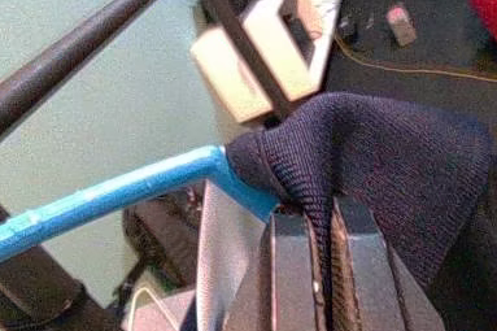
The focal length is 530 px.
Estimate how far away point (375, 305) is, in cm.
7.1
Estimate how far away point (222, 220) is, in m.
0.104
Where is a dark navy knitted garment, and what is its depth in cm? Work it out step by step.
Location: (413, 161)
Edge pixels: (245, 135), (471, 211)
Size in the image = sqrt((471 - 245)^2 + (211 - 135)^2) = 238 px
True size ≈ 4.8 cm
Depth = focal length * true size / size in the image = 530 * 4.8 / 238 = 10.7 cm
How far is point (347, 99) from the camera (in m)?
0.112
